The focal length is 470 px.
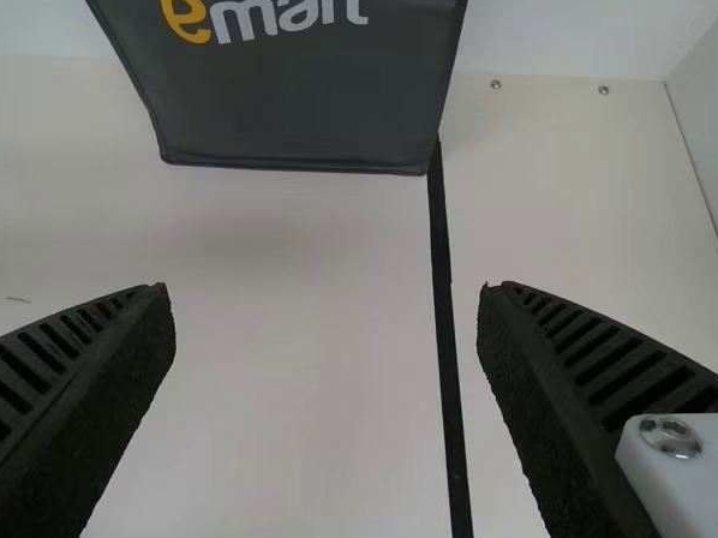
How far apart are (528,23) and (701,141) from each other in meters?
0.248

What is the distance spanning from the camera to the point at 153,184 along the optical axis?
49.9 cm

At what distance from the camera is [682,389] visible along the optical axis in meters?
0.107

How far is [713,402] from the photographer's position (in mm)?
102

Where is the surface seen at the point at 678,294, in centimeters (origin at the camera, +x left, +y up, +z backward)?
(-33.3, -2.7, -48.6)

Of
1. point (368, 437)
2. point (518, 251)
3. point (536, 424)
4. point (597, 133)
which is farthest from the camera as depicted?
point (597, 133)

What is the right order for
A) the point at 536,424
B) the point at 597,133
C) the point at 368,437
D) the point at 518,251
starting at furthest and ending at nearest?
the point at 597,133
the point at 518,251
the point at 368,437
the point at 536,424

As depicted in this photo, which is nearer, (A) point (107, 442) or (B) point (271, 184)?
(A) point (107, 442)

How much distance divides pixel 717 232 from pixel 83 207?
0.687m

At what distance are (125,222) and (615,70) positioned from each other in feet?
2.019

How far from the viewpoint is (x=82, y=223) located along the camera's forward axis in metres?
0.477

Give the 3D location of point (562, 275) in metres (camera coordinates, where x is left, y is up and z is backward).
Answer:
(-0.211, -0.007, -0.486)

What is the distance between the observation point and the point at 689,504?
2.90 inches

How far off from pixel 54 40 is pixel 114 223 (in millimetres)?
257

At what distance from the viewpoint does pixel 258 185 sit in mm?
506

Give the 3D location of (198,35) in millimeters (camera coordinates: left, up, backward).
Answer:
(126, 184, -368)

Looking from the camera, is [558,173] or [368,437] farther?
[558,173]

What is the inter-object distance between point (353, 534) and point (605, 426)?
335 millimetres

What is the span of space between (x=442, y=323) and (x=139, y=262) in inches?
11.85

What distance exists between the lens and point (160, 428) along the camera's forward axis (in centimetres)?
40.0

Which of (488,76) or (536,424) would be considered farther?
(488,76)

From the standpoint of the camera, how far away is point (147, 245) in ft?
1.540

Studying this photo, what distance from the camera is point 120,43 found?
37.8cm
